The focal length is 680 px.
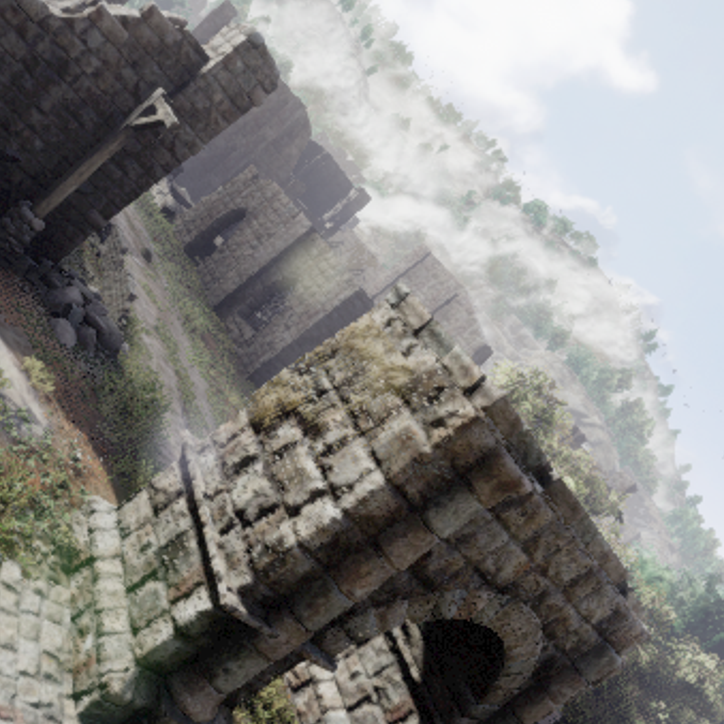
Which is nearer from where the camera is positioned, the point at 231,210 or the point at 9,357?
the point at 9,357

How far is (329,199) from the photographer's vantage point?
67.9 metres

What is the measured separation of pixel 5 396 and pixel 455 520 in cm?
694

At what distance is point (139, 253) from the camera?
82.3 feet

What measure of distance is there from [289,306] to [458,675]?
1890 cm

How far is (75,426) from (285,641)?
5746mm

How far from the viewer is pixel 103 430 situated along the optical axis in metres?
12.3

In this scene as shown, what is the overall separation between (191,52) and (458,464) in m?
11.1

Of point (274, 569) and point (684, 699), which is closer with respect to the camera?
point (274, 569)

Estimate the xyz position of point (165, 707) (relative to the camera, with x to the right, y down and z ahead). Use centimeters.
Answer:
(-235, 410, 793)

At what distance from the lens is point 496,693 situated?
1123 centimetres

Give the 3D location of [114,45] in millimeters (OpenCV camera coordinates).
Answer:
(-5122, -6536, 13368)

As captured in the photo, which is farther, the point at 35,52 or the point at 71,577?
the point at 35,52

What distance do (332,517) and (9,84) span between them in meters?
11.3

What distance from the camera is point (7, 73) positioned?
12778 mm

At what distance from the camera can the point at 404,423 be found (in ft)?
26.2

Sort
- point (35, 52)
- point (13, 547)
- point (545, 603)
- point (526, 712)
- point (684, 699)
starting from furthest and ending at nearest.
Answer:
1. point (684, 699)
2. point (35, 52)
3. point (526, 712)
4. point (545, 603)
5. point (13, 547)

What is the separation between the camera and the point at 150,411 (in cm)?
1393

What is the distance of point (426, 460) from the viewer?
7.63m

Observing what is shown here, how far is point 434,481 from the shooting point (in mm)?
7893

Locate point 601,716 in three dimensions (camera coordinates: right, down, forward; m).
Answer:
(7.19, 10.94, 22.75)

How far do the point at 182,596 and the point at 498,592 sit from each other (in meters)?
4.32

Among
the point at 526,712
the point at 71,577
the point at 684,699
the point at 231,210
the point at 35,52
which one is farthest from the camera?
the point at 231,210
